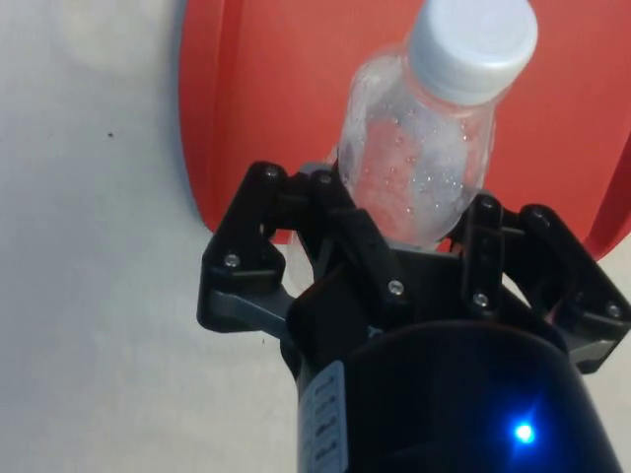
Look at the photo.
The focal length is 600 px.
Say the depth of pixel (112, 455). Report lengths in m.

0.531

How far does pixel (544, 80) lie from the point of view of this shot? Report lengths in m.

0.454

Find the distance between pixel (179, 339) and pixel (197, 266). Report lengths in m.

0.068

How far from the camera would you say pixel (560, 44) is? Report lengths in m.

0.444

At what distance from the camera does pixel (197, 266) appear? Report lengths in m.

0.467

